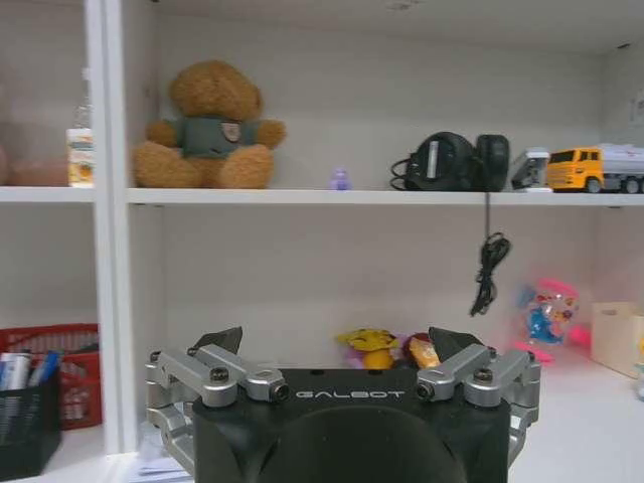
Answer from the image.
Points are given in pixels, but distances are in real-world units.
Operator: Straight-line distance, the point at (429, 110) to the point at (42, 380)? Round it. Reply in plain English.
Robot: The distance from the point at (429, 110) to the point at (42, 380) is 80 cm.
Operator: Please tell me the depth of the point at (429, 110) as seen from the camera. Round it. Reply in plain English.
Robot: The point at (429, 110) sits 81 cm from the camera.
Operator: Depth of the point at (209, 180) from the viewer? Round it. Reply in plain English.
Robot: The range from the camera to the point at (209, 180) is 61 cm.
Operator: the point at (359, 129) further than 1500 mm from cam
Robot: No.
